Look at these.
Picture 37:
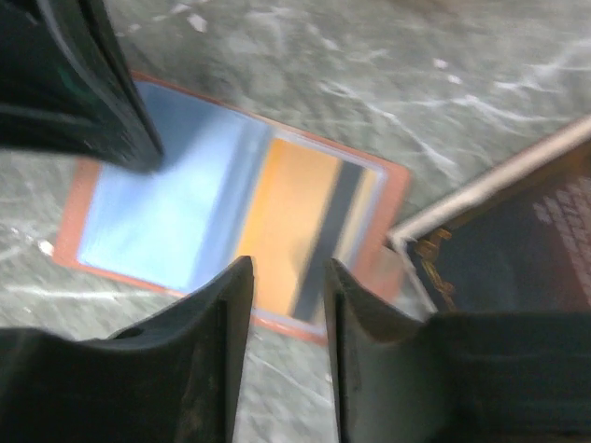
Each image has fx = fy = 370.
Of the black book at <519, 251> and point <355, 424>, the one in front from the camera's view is point <355, 424>.
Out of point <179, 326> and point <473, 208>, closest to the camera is point <179, 326>.
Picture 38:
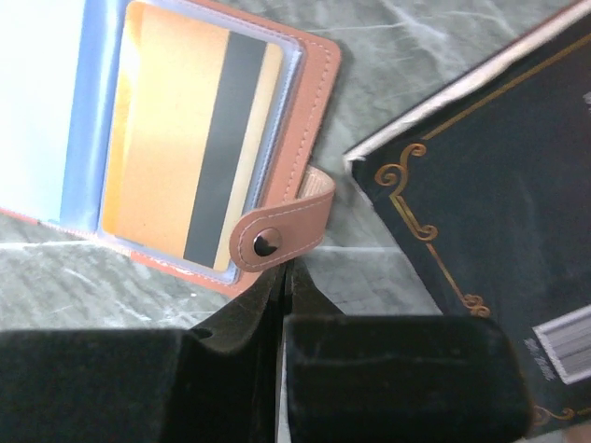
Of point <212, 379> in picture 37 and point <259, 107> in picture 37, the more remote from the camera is point <259, 107> in picture 37.
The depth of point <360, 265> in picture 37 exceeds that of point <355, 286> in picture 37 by 3.6 inches.
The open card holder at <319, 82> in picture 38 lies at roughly 4.9 inches from the camera.
